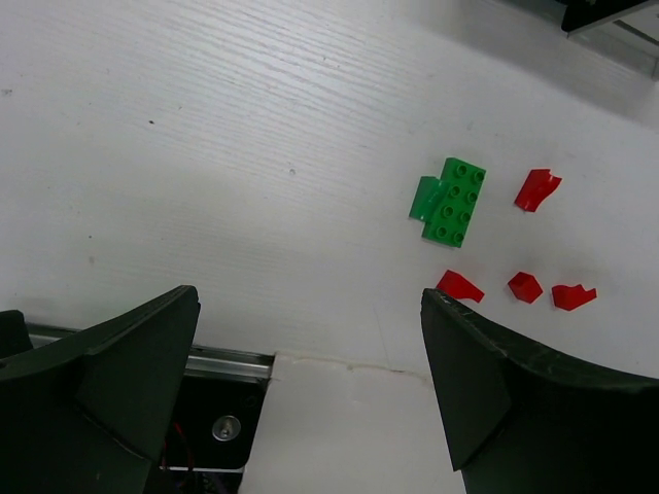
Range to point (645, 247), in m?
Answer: About 0.383 m.
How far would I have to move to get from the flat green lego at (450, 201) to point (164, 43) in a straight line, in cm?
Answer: Roughly 22.1 cm in a straight line.
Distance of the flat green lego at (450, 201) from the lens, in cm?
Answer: The flat green lego at (450, 201) sits about 30.5 cm away.
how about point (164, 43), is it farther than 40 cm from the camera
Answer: no
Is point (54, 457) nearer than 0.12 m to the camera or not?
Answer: yes
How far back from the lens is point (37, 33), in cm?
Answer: I'd say 22.6 cm.
